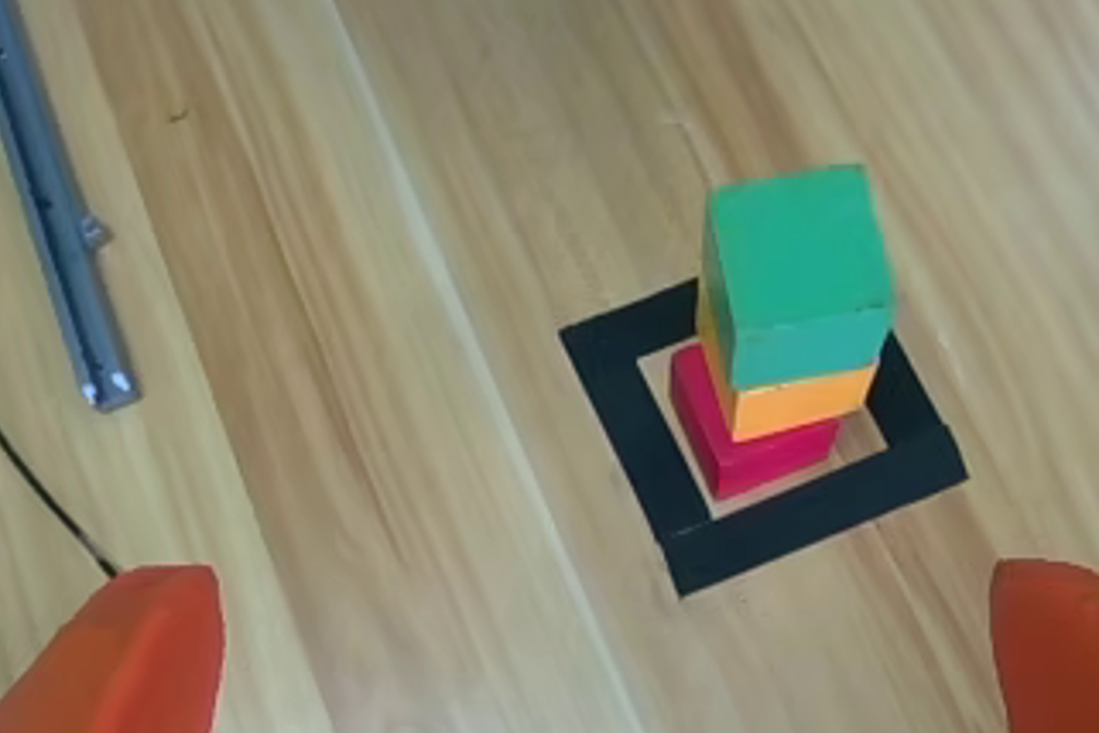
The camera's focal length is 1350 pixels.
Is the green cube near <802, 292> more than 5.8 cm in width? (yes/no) No
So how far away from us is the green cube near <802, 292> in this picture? 0.333 m
